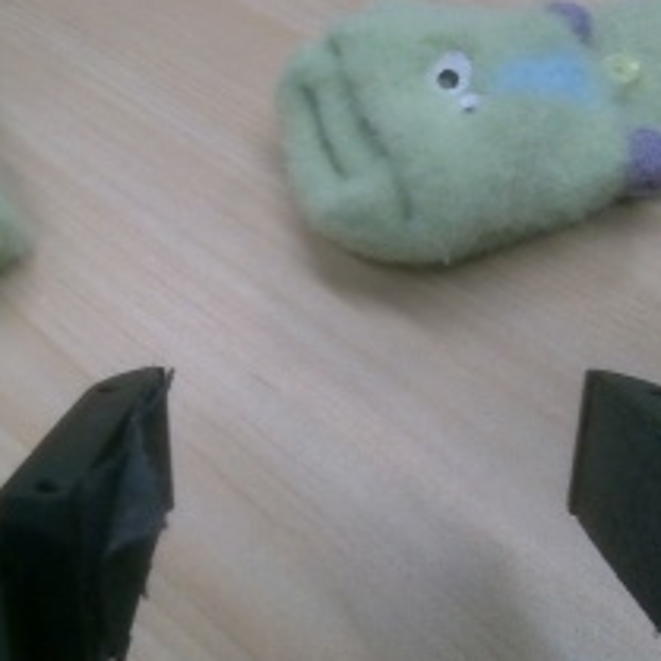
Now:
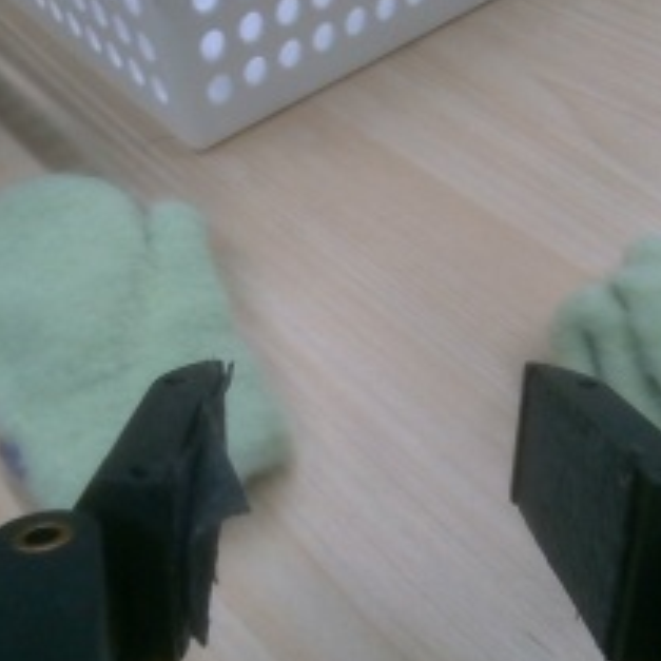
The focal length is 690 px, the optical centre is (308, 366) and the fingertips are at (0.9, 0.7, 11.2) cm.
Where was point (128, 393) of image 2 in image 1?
out of view
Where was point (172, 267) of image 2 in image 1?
out of view
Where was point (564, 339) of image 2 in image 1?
[284, 98]
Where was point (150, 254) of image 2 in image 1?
out of view
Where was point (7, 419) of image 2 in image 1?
out of view
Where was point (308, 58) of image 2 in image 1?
out of view
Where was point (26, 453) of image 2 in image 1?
out of view
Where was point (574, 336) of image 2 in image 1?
[292, 93]
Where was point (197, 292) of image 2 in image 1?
out of view
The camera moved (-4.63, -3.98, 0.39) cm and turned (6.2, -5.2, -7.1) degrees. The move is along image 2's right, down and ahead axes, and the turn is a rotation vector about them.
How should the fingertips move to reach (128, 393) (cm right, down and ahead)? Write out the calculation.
In image 1: out of view, so can't triangulate
Depth: about 16.1 cm
Right of the camera = (x - centre x) * depth / focal length = (128 - 308) * 16.1 / 690 = -4.2 cm
Down from the camera = (y - centre y) * depth / focal length = (393 - 366) * 16.1 / 690 = 0.6 cm
Offset = (right, down, depth) - fingertips = (-4.2, 0.6, 16.1) - (0.9, 0.7, 11.2) = (-5.1, -0.1, 4.9) cm
Is that point where the fingertips would close? no
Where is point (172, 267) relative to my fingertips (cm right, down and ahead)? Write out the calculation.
In image 1: out of view, so can't triangulate
Depth: about 18.3 cm
Right of the camera = (x - centre x) * depth / focal length = (172 - 308) * 18.3 / 690 = -3.6 cm
Down from the camera = (y - centre y) * depth / focal length = (267 - 366) * 18.3 / 690 = -2.6 cm
Offset = (right, down, depth) - fingertips = (-3.6, -2.6, 18.3) - (0.9, 0.7, 11.2) = (-4.5, -3.3, 7.1) cm
Is that point where the fingertips would close? no
